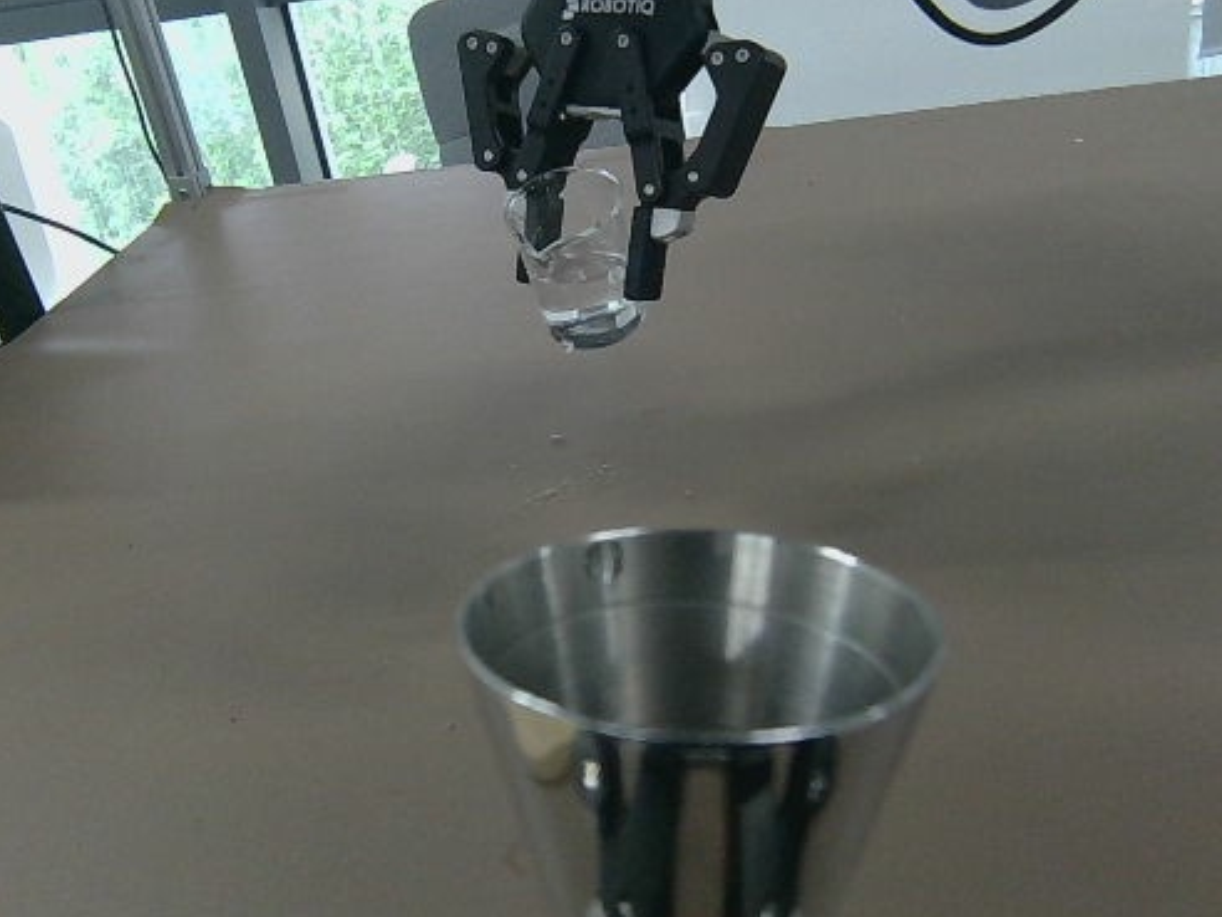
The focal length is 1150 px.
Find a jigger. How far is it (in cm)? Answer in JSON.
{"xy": [696, 709], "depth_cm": 14.3}
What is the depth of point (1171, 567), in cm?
47.4
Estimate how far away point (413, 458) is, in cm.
64.8
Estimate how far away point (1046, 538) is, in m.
0.502
